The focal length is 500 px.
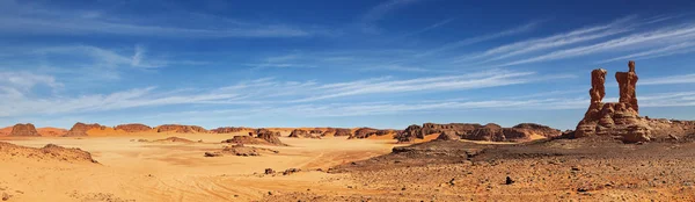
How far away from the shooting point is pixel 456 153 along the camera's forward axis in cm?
2938

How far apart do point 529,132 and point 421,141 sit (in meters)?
15.5

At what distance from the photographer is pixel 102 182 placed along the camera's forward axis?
16156mm

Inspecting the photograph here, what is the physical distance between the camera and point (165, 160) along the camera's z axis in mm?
34438

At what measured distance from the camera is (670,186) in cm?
1284

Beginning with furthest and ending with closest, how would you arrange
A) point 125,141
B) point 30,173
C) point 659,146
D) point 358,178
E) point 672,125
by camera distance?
point 125,141, point 672,125, point 659,146, point 358,178, point 30,173

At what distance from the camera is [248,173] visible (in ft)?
80.9

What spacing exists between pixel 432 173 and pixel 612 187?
7333 millimetres

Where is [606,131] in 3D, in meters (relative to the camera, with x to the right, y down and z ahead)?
(15.42, 1.83, 29.89)

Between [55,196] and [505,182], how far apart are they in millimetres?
12861

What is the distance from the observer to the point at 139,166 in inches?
1156

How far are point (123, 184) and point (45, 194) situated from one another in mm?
3441

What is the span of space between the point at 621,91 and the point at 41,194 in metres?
34.4

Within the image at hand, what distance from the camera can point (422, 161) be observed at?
88.4 feet

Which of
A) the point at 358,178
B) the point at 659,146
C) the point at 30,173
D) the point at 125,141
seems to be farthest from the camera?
the point at 125,141

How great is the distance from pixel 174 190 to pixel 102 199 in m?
2.98

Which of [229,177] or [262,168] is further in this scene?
[262,168]

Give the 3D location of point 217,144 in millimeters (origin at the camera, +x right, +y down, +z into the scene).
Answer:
(-15026, 5009, 57875)

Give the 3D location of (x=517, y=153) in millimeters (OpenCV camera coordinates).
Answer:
(9028, 2804, 26703)

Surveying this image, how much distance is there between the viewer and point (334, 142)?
7962 centimetres

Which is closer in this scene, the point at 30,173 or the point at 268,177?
the point at 30,173

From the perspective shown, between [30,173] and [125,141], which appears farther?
[125,141]

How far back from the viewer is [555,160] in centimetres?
2117
